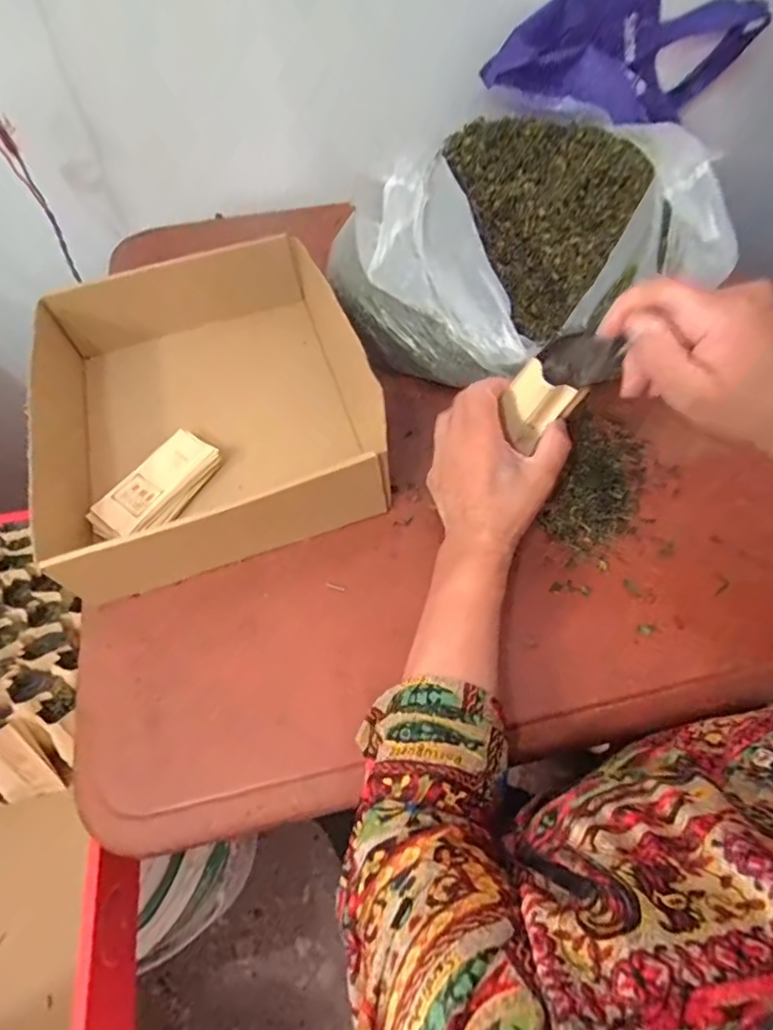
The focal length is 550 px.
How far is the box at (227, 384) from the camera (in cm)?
52.7
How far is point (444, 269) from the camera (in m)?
0.480
